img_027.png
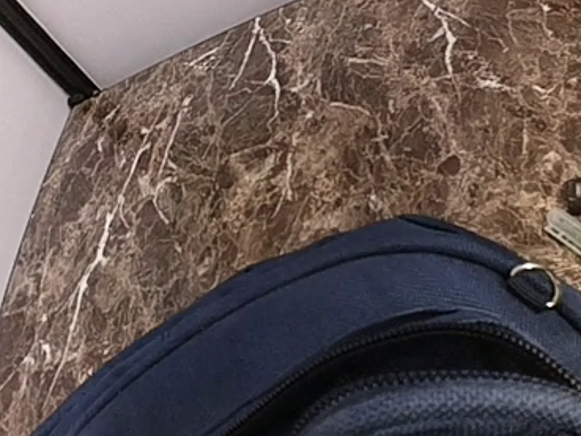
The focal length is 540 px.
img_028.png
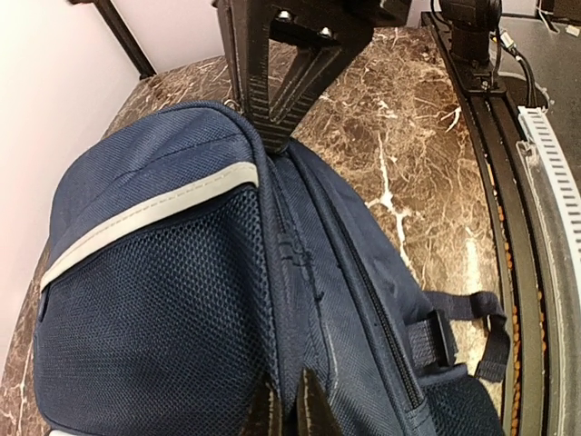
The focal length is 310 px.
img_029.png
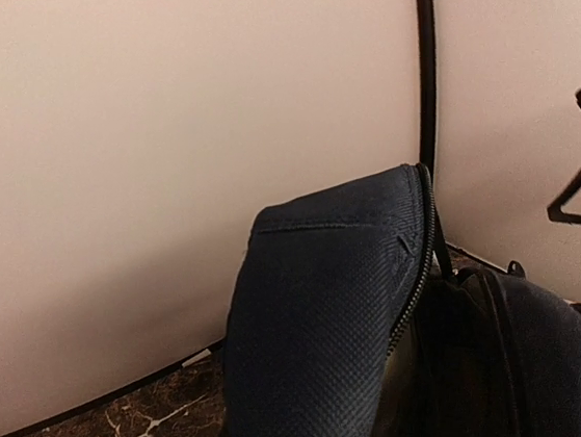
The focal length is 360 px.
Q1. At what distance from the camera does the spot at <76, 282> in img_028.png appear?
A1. 13.0 centimetres.

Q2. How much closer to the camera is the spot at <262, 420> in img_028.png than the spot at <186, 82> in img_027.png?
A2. 51.1 centimetres.

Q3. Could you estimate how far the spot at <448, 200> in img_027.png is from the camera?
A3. 33.3 centimetres.

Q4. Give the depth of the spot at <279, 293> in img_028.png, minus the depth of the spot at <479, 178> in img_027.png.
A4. -23.8 centimetres.

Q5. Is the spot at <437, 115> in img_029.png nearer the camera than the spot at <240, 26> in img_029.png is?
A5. No.

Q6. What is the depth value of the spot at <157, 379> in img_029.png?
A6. 58.2 centimetres.

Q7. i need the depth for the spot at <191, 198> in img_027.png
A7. 45.6 centimetres.

